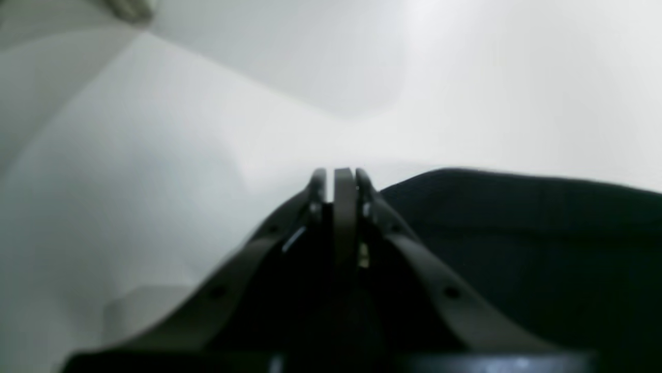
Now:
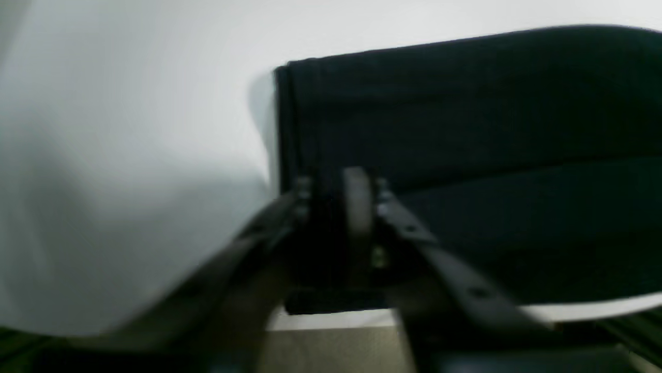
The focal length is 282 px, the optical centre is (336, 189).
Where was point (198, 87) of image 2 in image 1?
out of view
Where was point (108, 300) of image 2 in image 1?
out of view
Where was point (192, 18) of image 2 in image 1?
out of view
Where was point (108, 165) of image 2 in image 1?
out of view
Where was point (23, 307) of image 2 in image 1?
out of view
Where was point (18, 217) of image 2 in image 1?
out of view
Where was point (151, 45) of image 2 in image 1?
out of view
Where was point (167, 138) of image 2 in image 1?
out of view
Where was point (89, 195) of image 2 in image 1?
out of view
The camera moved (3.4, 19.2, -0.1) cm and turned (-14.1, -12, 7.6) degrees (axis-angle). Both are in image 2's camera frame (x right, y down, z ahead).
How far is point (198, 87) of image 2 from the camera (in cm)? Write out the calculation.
Match in image 1: out of view, so can't triangulate
Estimated depth ≈ 18.6 cm
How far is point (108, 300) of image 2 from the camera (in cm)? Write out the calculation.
Match in image 1: out of view, so can't triangulate
Estimated depth ≈ 20.2 cm
